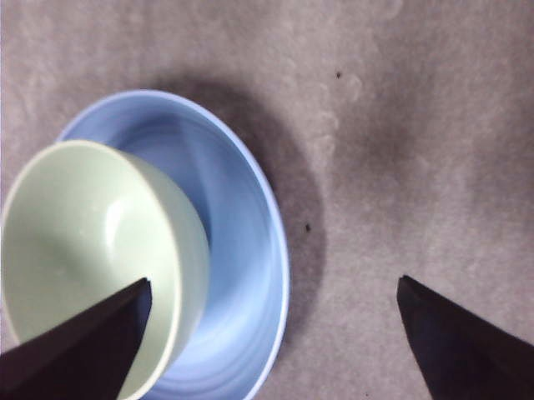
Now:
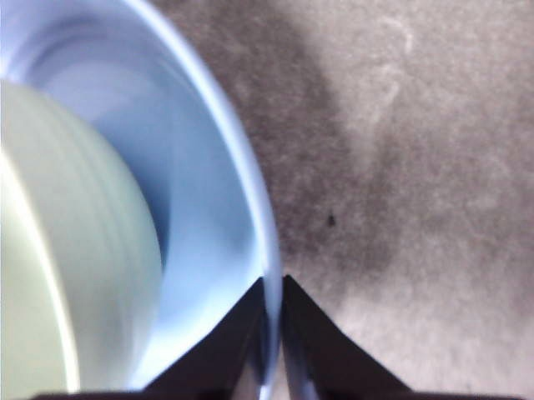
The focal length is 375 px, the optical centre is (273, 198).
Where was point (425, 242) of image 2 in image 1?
[362, 229]
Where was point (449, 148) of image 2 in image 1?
[365, 175]
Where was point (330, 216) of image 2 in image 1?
[306, 225]
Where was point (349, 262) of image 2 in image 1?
[321, 252]
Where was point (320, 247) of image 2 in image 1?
[303, 245]
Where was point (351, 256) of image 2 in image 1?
[322, 247]
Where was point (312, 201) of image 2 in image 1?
[295, 217]
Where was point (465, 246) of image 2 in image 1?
[383, 228]
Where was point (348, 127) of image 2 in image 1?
[310, 170]
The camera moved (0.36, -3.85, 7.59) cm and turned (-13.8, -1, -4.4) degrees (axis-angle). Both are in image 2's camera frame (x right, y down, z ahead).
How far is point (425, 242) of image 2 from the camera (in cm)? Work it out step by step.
Match in image 1: (362, 229)
Lens distortion: small
With the camera's turn undone = (362, 229) rotated by (13.8, 1, 4.4) degrees = (370, 145)
Disparity in y = 145 - 242 = -97 px
Pixels from centre = 145 - 198 = -53 px
Depth = (focal length × move down - pixels from centre × move ahead) / disparity = (375 × (-3.85) - (-53) × 7.59) / (-97) = (-1443.75 - (-402.27)) / (-97) = -1041.48 / (-97) = 10.7 cm
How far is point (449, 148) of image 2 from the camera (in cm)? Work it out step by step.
Match in image 1: (365, 175)
Lens distortion: small
With the camera's turn undone = (365, 175) rotated by (13.8, 1, 4.4) degrees = (381, 89)
Disparity in x = 381 - 449 = -68 px
Pixels from centre = 381 - 273 = 108 px
Depth = (focal length × move right - pixels from centre × move ahead) / disparity = (375 × 0.36 - 108 × 7.59) / (-68) = (135 - 819.72) / (-68) = -684.72 / (-68) = 10.1 cm
